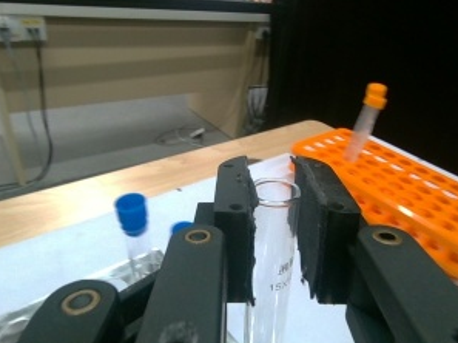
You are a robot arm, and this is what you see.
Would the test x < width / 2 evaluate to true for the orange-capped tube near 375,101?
no
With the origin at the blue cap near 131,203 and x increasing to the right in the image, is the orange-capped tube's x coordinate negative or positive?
positive
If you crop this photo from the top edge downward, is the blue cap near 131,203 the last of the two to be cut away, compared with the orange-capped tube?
yes
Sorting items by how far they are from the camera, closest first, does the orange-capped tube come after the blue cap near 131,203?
yes
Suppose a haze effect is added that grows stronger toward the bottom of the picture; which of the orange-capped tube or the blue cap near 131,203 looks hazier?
the blue cap
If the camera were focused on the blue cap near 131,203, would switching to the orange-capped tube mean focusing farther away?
yes
